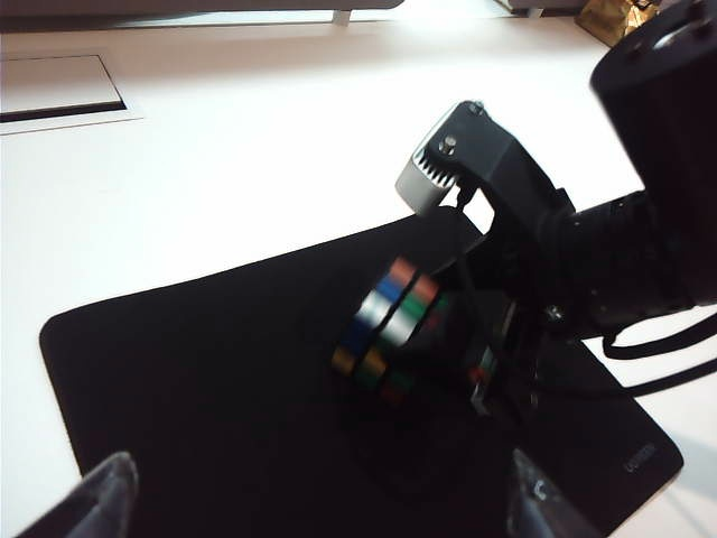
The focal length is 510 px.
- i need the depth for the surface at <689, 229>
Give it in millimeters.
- 200 mm
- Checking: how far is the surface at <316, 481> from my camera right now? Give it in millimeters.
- 302 mm
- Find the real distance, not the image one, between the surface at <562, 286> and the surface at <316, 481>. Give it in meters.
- 0.180 m
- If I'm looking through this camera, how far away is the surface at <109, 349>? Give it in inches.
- 12.6 in
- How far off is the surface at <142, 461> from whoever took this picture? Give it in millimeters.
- 284 mm
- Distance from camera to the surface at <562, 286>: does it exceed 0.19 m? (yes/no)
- yes
